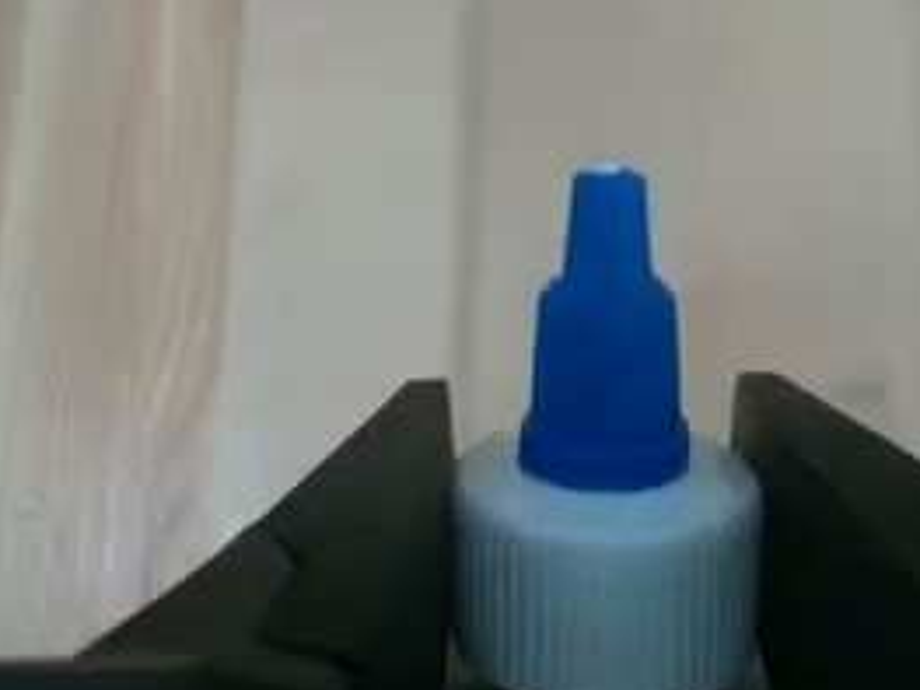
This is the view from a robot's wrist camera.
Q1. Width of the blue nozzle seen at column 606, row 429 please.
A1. ~11 mm

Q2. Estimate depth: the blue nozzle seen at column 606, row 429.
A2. ~92 mm

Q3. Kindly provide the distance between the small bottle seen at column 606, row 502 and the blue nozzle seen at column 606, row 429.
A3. ~6 mm

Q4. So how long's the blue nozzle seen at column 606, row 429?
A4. ~26 mm

